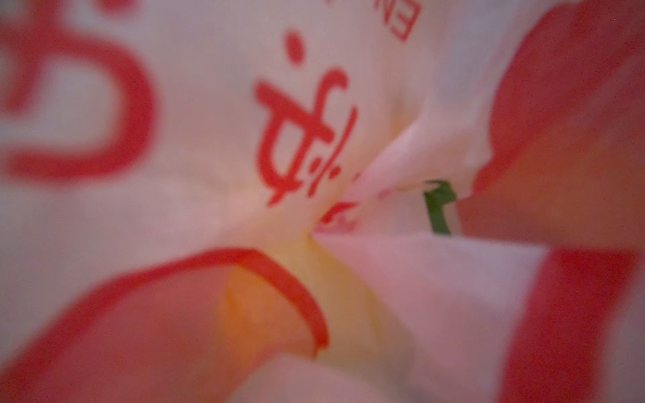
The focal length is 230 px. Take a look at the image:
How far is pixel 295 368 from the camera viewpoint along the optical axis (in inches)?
2.73

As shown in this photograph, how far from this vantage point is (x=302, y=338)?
7.7 centimetres

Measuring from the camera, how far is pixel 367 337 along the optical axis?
8.4cm

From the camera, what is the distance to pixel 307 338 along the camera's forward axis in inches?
3.07
